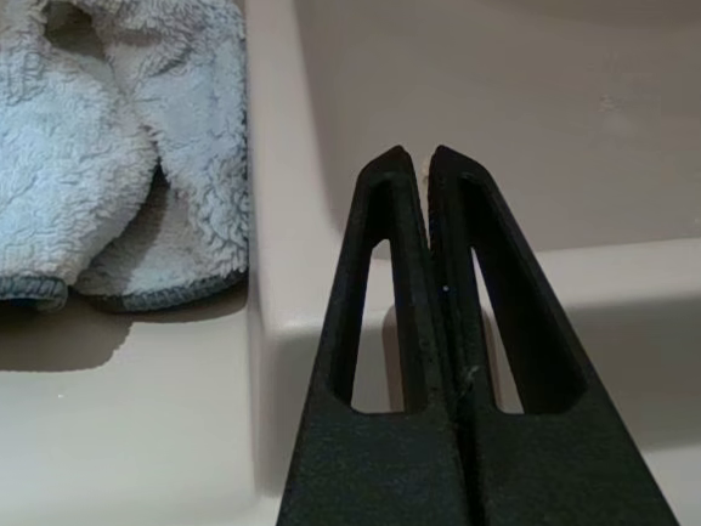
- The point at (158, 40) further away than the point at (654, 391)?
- Yes
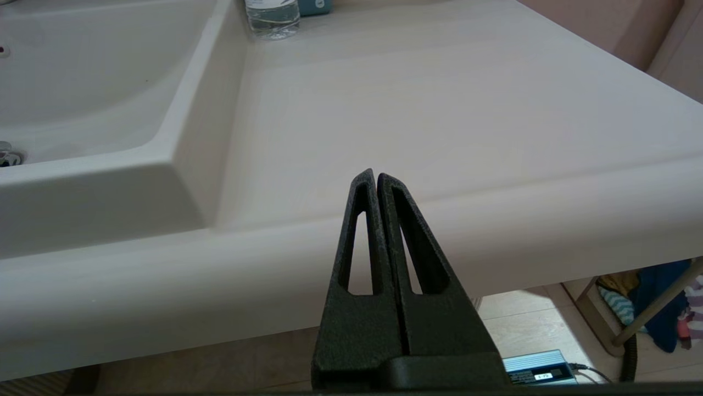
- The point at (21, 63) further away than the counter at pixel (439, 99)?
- Yes
